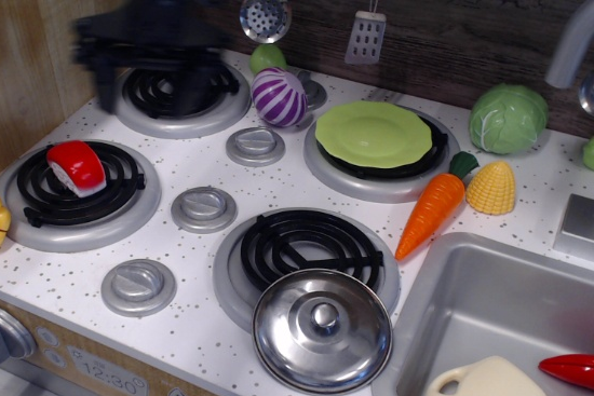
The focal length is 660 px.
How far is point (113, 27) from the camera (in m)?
0.401
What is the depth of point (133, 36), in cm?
40.2
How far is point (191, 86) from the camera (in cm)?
45.4
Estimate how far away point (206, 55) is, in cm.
43.0
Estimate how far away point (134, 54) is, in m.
0.420
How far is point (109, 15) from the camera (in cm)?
40.5
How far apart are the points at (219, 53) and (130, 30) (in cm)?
6.1
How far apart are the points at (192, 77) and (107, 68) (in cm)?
6.6
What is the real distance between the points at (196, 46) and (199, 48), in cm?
0.2
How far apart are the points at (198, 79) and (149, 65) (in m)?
0.033
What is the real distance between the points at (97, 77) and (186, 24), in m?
0.067
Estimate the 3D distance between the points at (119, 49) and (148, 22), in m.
0.039
